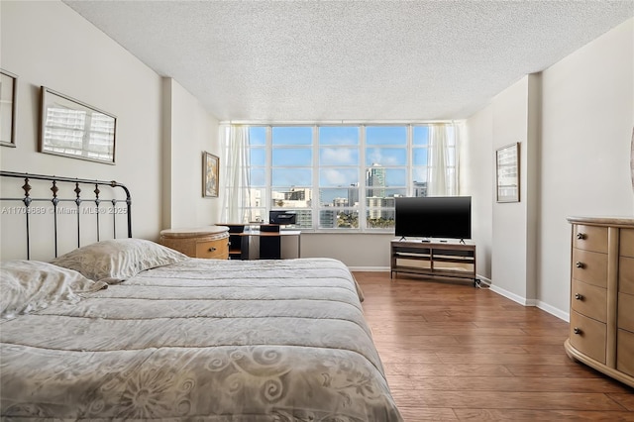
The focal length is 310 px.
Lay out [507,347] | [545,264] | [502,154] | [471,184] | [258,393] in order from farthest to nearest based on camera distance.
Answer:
[471,184] → [502,154] → [545,264] → [507,347] → [258,393]

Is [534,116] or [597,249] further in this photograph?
[534,116]

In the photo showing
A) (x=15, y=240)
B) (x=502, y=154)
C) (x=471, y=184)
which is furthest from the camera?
(x=471, y=184)

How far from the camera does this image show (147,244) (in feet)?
7.56

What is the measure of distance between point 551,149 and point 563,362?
220cm

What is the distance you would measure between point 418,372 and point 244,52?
3.04 metres

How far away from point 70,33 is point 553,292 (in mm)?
4916

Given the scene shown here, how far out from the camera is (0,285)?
1.28 meters

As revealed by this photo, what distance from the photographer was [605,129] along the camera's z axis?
2641 mm

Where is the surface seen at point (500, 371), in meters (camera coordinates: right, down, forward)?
(1.24, 1.08, 2.06)

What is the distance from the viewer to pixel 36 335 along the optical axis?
1.02m

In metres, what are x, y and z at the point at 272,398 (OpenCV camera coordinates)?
(-0.11, 0.47, 0.77)

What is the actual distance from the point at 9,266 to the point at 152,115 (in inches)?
90.2

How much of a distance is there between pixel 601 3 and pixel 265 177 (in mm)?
4518

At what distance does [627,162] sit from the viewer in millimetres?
2471

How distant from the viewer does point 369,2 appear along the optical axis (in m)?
2.19

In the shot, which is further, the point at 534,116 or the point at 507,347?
the point at 534,116

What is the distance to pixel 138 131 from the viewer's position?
305 cm

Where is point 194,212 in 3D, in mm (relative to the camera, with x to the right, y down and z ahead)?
(-1708, 21, 4270)

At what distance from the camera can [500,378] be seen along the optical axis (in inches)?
77.8

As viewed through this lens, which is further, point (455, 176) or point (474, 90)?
point (455, 176)

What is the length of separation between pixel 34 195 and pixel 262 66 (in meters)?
2.23

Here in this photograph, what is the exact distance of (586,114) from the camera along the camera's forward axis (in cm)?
282
